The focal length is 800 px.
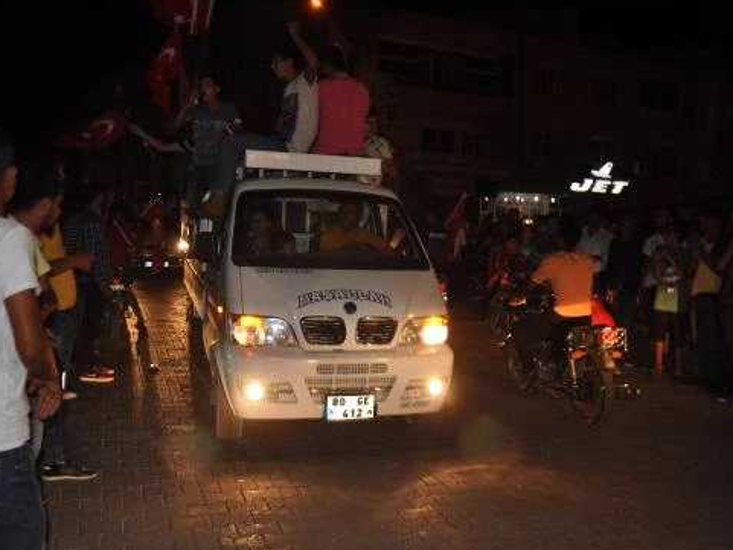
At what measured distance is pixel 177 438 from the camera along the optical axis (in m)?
6.70

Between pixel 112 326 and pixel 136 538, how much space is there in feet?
16.9

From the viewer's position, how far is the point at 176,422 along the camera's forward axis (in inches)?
281

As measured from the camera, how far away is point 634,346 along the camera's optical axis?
1151 cm

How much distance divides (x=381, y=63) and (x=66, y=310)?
27.9 metres

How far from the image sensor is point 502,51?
34.9 meters

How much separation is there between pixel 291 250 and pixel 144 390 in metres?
2.58

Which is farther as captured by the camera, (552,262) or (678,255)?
(678,255)

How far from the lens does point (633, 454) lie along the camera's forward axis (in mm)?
6656

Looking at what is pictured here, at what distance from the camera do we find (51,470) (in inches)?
220

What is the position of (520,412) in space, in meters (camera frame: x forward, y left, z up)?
(7.95, -1.52, -1.35)

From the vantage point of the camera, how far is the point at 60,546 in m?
4.54

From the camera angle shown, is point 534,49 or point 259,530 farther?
point 534,49

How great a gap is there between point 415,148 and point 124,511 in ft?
95.5

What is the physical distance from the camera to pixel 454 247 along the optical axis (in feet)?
48.9

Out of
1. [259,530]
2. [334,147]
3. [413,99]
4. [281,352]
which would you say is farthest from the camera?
[413,99]

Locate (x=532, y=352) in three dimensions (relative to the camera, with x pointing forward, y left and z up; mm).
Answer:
(8235, -1695, -793)

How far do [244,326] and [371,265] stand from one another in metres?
1.22

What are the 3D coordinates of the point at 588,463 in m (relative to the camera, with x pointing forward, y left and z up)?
(6.37, -1.75, -1.49)

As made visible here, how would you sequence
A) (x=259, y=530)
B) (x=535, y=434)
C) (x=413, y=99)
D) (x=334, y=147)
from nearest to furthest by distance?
(x=259, y=530), (x=535, y=434), (x=334, y=147), (x=413, y=99)

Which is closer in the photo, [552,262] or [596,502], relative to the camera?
[596,502]

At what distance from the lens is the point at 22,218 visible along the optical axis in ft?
14.5

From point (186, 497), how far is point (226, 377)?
1.10 meters
